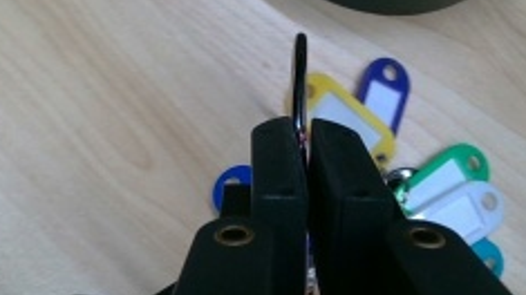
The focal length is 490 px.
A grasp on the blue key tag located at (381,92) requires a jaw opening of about 1.9 cm.
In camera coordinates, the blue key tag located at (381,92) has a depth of 19.5 cm.
